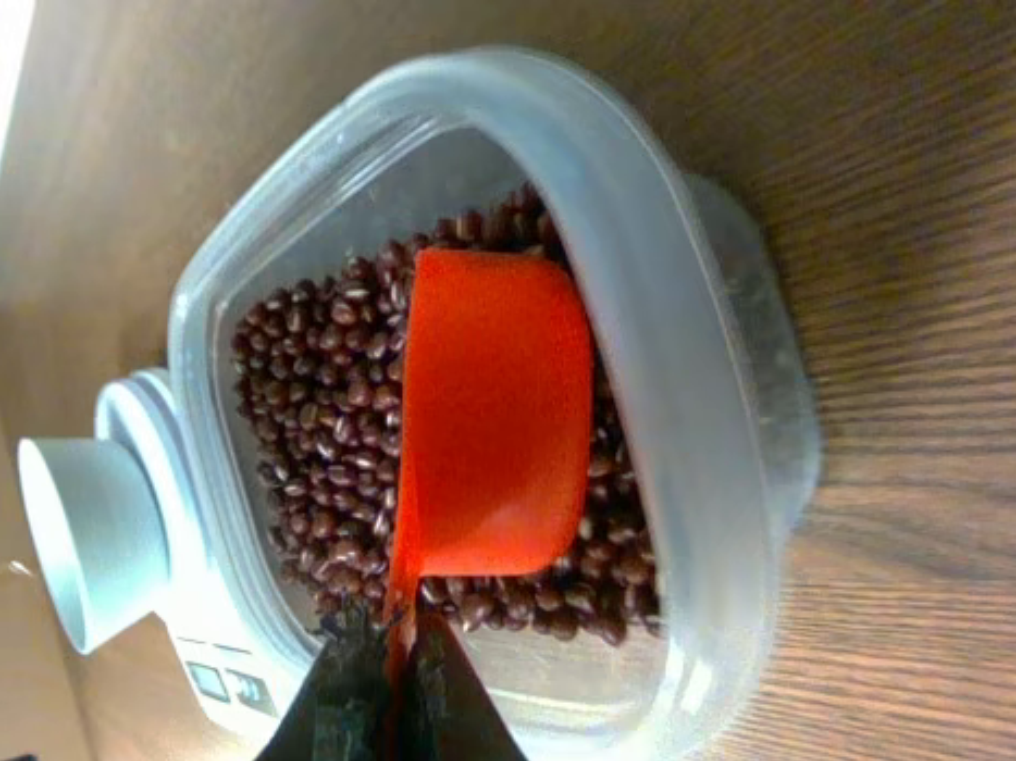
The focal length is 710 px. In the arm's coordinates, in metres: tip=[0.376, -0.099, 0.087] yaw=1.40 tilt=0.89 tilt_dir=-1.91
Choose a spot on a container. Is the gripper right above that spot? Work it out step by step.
Container: at (477, 120)
Where the gripper would land: (632, 531)
Gap right in the picture ≈ -0.013 m
Gap up in the picture ≈ 0.068 m
Picture right, in the arm's axes = (cos(yaw), sin(yaw)) = (cos(1.40), sin(1.40)) = (0.170, 0.985)
Picture up, in the arm's axes = (-sin(yaw), cos(yaw)) = (-0.985, 0.170)
Move = gap right * picture right + gap up * picture up = -0.013 * (0.170, 0.985) + 0.068 * (-0.985, 0.170) = (-0.069, -0.001) m
Target = tip + move = (0.376, -0.099) + (-0.069, -0.001) = (0.307, -0.100) m
Length of the move = sqrt((-0.069)^2 + (-0.001)^2) = 0.069 m
Lined up (within 0.02 m)? 0.069 >= 0.02, so no
